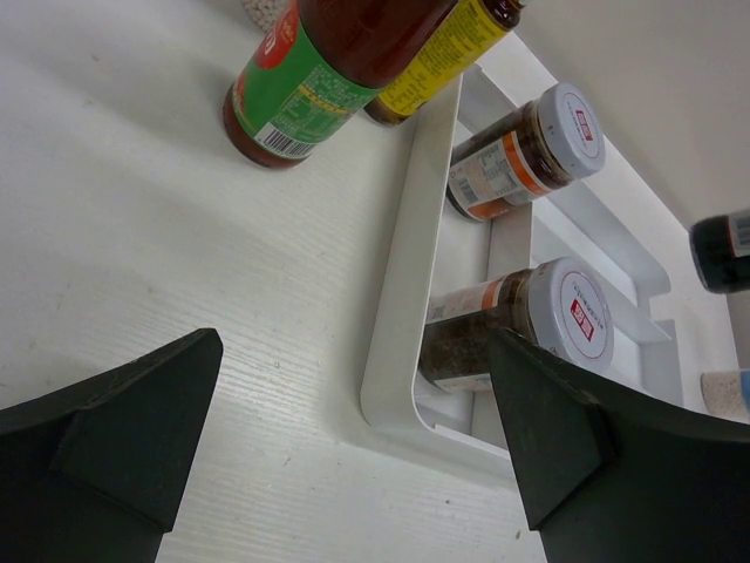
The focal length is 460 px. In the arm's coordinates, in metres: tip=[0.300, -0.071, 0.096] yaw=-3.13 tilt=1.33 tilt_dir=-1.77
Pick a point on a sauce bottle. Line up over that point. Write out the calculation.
Sauce bottle: pixel (329, 53)
Where the gripper would land: (239, 377)
Gap right in the image ≈ -0.015 m (measured parallel to the ground, though from here the point appears right of the landing spot)
Gap up in the image ≈ 0.112 m
Image right, in the arm's axes = (cos(yaw), sin(yaw)) = (cos(-3.13), sin(-3.13)) = (-1.000, -0.012)
Image up, in the arm's axes = (-sin(yaw), cos(yaw)) = (0.012, -1.000)
Move = gap right × image right + gap up × image up = -0.015 × (-1.000, -0.012) + 0.112 × (0.012, -1.000) = (0.016, -0.112) m
Target = tip + move = (0.300, -0.071) + (0.016, -0.112) = (0.316, -0.183) m
Length of the move = √(0.016² + (-0.112)²) = 0.113 m
Lined up already (within 0.02 m)? 0.113 ≥ 0.02, so no
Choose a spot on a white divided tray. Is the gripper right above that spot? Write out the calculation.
White divided tray: pixel (396, 398)
Where the gripper would land: (239, 377)
Gap right in the image ≈ 0.068 m
Gap up in the image ≈ -0.008 m
Image right, in the arm's axes = (cos(yaw), sin(yaw)) = (cos(-3.13), sin(-3.13)) = (-1.000, -0.012)
Image up, in the arm's axes = (-sin(yaw), cos(yaw)) = (0.012, -1.000)
Move = gap right × image right + gap up × image up = 0.068 × (-1.000, -0.012) + (-0.008) × (0.012, -1.000) = (-0.068, 0.007) m
Target = tip + move = (0.300, -0.071) + (-0.068, 0.007) = (0.232, -0.064) m
Length of the move = √((-0.068)² + 0.007²) = 0.068 m
Lined up (within 0.02 m)? 0.068 ≥ 0.02, so no
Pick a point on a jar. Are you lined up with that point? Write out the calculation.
Jar: pixel (545, 146)
Where the gripper would land: (239, 377)
Gap right in the image ≈ 0.142 m
Gap up in the image ≈ 0.142 m
Image right, in the arm's axes = (cos(yaw), sin(yaw)) = (cos(-3.13), sin(-3.13)) = (-1.000, -0.012)
Image up, in the arm's axes = (-sin(yaw), cos(yaw)) = (0.012, -1.000)
Move = gap right × image right + gap up × image up = 0.142 × (-1.000, -0.012) + 0.142 × (0.012, -1.000) = (-0.140, -0.144) m
Target = tip + move = (0.300, -0.071) + (-0.140, -0.144) = (0.160, -0.215) m
Length of the move = √((-0.140)² + (-0.144)²) = 0.201 m
Lined up (within 0.02 m)? 0.201 ≥ 0.02, so no
